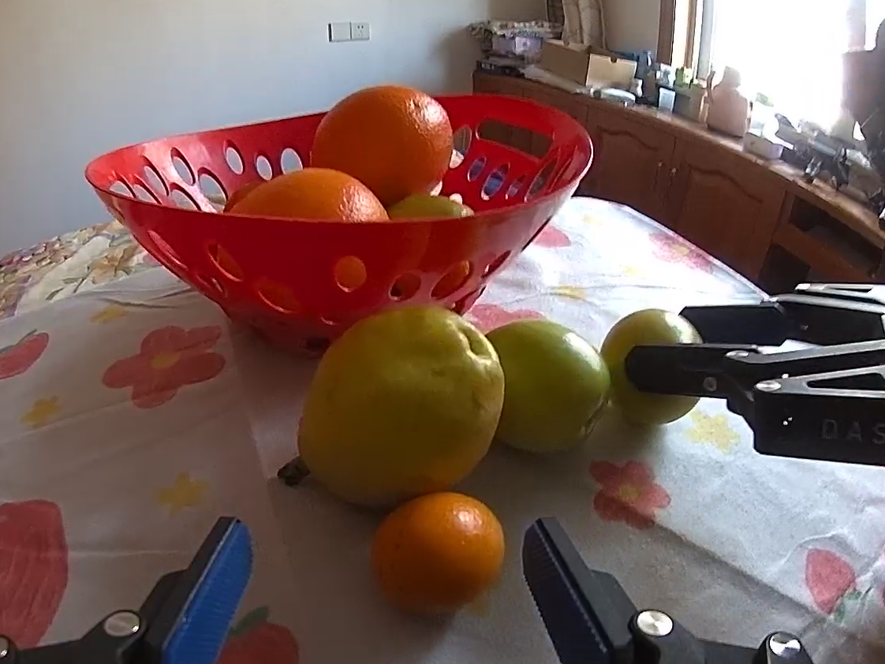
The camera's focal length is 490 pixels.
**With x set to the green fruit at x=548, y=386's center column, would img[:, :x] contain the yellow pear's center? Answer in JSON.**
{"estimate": "yes"}

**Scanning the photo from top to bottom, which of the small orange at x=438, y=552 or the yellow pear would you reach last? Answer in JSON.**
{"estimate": "the small orange"}

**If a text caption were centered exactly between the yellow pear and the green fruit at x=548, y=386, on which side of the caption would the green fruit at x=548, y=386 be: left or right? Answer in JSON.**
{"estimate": "right"}

